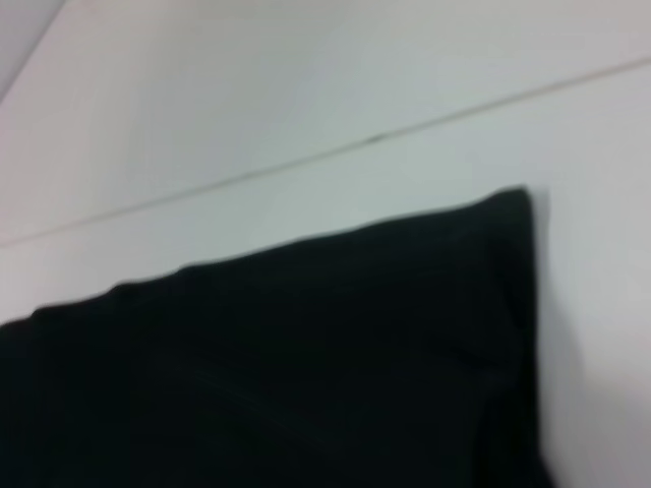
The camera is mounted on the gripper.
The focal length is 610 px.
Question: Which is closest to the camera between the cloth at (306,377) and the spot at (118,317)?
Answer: The cloth at (306,377) sits closer.

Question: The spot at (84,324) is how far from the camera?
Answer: The depth is 458 mm.

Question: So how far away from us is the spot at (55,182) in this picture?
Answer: Depth: 664 mm.

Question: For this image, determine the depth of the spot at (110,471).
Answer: Around 368 mm.

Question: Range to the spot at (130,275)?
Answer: I'd say 487 mm.

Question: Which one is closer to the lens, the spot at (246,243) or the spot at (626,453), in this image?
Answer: The spot at (626,453) is nearer the lens.

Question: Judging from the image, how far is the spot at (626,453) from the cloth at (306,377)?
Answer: Just about 157 mm.

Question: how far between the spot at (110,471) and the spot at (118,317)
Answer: About 113 mm apart.

